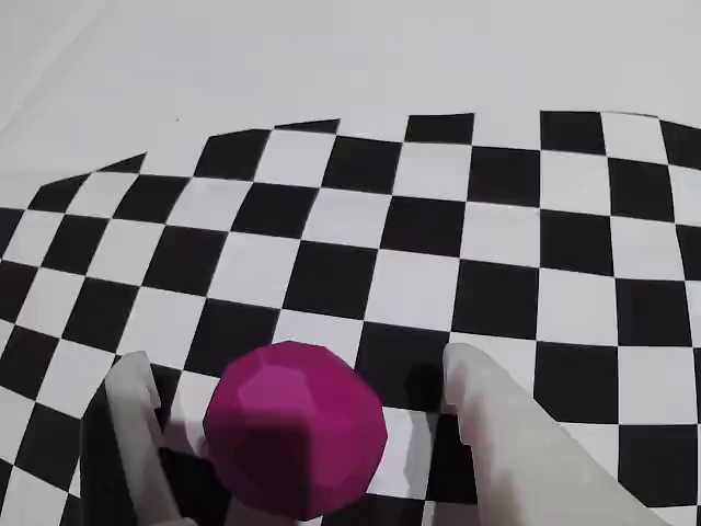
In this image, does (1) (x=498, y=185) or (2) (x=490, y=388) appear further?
(1) (x=498, y=185)

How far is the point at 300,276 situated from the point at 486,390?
6.3 cm

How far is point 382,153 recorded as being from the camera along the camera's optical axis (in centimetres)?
16.9

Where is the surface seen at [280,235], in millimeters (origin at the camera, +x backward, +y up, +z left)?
(-154, 6, 29)

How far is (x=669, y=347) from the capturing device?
127 millimetres

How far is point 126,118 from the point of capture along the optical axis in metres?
0.188

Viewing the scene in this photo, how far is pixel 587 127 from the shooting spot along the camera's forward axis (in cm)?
17.0

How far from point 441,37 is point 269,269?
0.355 ft

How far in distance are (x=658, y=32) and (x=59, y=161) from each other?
0.765 ft

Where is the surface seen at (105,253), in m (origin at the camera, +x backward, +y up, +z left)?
(-0.153, 0.001, 0.082)

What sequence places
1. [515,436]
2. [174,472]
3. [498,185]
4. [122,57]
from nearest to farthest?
[515,436], [174,472], [498,185], [122,57]

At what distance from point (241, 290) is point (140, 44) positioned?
14.1cm

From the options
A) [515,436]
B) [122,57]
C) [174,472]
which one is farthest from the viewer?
[122,57]

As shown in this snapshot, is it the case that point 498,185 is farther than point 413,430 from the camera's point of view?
Yes

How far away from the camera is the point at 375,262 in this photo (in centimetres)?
14.8

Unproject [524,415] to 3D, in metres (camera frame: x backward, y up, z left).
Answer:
(-0.090, -0.025, -0.020)

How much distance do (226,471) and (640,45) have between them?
198mm

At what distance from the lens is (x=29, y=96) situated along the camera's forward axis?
0.680 ft

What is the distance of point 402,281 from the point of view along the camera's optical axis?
144 millimetres

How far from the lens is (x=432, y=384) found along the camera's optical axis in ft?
0.420

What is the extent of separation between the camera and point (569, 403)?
12.2cm

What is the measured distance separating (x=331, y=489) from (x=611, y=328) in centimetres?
7.6
